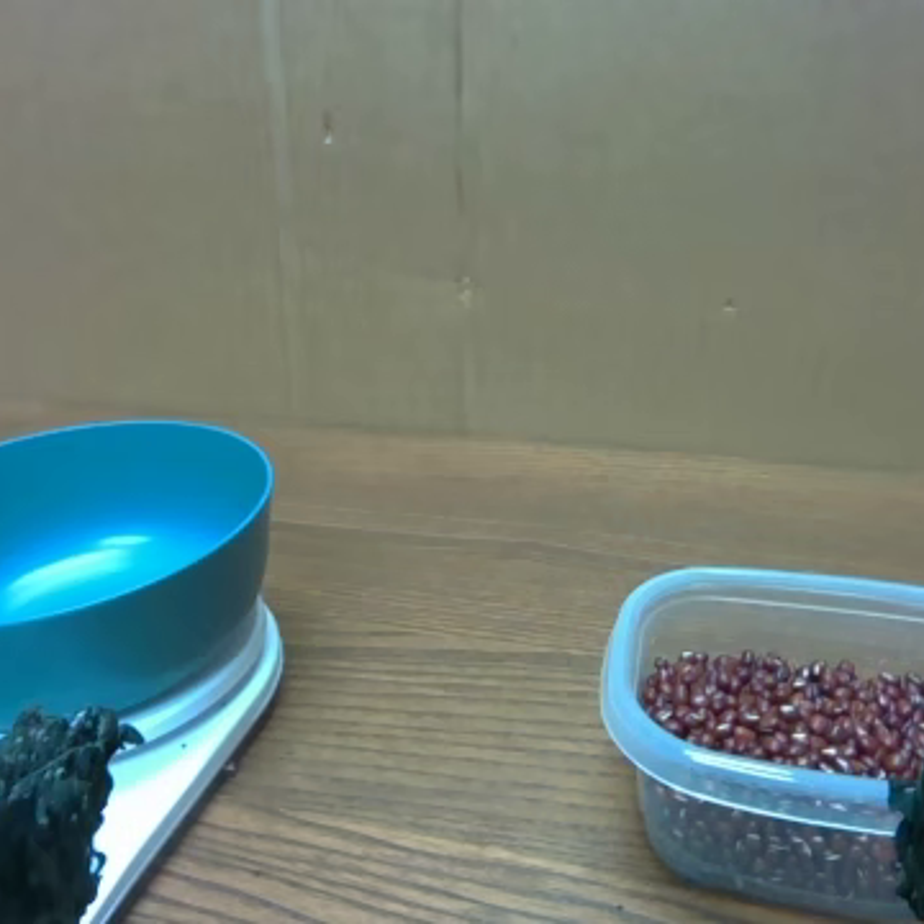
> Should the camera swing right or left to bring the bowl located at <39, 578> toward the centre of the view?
left
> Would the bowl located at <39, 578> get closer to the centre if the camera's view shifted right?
no
